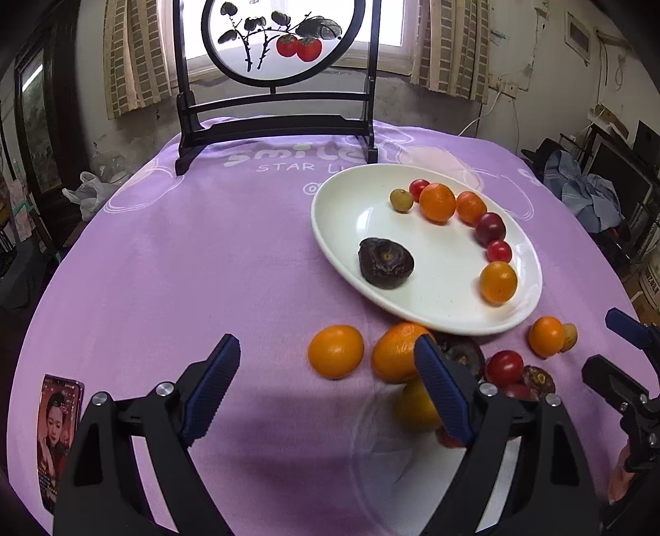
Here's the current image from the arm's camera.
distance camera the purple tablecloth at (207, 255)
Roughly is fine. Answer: 0.24 meters.
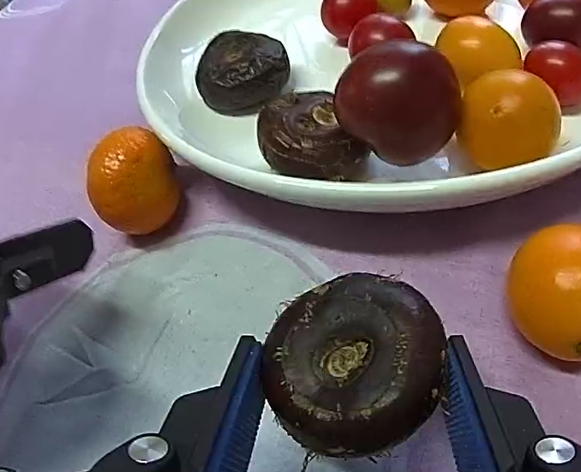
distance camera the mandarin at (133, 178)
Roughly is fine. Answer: 0.19 meters.
